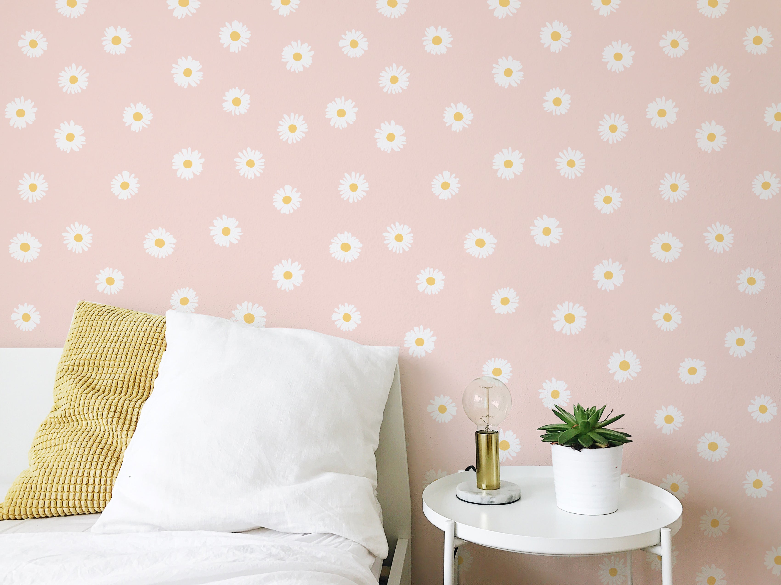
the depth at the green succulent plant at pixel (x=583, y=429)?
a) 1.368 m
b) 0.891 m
a
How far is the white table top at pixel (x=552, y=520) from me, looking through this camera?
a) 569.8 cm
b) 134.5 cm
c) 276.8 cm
b
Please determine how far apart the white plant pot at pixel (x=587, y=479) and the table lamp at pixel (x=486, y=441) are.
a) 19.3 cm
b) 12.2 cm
a
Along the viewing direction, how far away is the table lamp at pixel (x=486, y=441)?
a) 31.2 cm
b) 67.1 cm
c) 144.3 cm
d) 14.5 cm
c
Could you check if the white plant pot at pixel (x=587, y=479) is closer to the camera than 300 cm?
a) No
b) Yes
b
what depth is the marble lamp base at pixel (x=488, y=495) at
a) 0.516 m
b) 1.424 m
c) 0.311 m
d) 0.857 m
b
